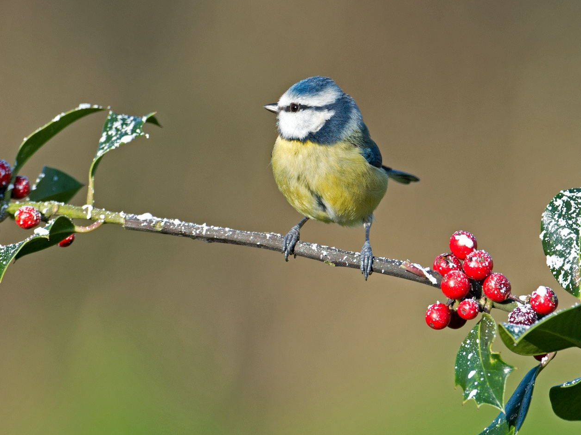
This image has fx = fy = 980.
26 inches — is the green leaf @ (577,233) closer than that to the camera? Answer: yep
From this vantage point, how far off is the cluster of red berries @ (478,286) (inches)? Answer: 16.9 inches
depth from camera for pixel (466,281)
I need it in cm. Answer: 42.6 centimetres
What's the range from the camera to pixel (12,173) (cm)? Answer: 49.4 centimetres
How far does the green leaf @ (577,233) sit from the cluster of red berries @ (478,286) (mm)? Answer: 48 millimetres
